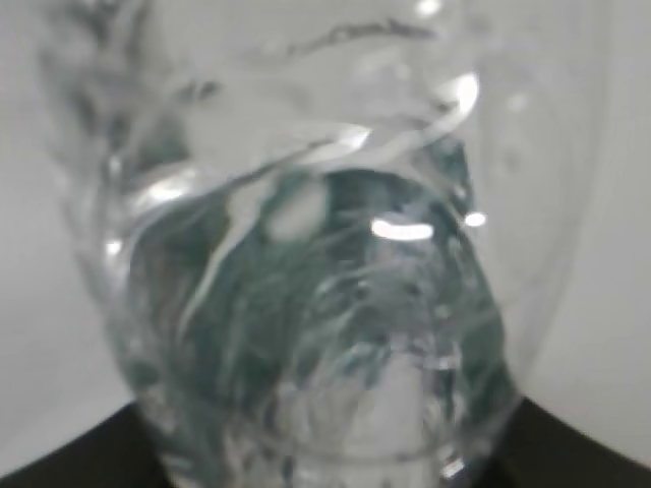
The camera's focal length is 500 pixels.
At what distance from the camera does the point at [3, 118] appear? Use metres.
~0.205 m.
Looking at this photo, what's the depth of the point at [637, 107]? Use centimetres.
~38.6 cm.
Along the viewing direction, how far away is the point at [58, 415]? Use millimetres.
~221 mm.
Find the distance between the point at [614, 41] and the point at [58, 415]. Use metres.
~0.435 m.
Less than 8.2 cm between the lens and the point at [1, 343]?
No.
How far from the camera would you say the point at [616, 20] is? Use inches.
~14.9 in.
